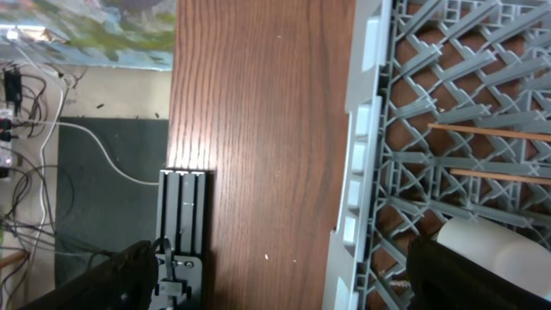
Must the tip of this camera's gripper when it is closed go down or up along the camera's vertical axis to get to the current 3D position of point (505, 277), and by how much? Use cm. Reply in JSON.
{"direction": "down", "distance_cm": 7.7}

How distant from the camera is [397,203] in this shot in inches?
13.09

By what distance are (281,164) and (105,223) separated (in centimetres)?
120.9

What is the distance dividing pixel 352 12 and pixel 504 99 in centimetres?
21.7

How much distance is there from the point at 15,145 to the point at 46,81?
1.064 feet

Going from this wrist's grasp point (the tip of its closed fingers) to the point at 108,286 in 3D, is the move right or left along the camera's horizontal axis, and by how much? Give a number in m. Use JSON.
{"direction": "left", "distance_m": 0.044}

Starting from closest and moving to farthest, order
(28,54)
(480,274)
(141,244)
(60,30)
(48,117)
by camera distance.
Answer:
(480,274) → (141,244) → (60,30) → (28,54) → (48,117)

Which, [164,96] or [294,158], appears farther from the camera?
[164,96]

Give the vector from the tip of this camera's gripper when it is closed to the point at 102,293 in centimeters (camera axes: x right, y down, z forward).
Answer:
(-4.4, 0.2, -2.4)

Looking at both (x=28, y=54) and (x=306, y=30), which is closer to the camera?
(x=306, y=30)

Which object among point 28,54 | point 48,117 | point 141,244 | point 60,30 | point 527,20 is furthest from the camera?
point 48,117

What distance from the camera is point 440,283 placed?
71mm

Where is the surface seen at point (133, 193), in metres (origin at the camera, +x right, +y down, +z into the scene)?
(-0.641, 0.167, 1.242)

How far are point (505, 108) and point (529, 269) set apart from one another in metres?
0.19

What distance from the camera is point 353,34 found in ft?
1.19

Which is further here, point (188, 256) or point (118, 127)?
point (118, 127)

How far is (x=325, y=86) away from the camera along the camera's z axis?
0.36 metres

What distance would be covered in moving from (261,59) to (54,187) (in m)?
1.36

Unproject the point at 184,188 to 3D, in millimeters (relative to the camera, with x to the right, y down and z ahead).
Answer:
(-117, 41, 351)

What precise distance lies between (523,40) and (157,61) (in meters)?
1.18

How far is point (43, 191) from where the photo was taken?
1265 millimetres

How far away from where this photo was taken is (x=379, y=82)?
265mm

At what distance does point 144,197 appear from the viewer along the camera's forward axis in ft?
4.07

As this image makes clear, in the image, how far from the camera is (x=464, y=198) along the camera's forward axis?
0.34 metres

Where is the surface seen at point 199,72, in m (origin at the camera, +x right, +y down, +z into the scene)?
(-0.104, -0.111, 0.372)

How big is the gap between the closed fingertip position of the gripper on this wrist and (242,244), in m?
0.29

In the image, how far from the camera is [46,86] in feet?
4.27
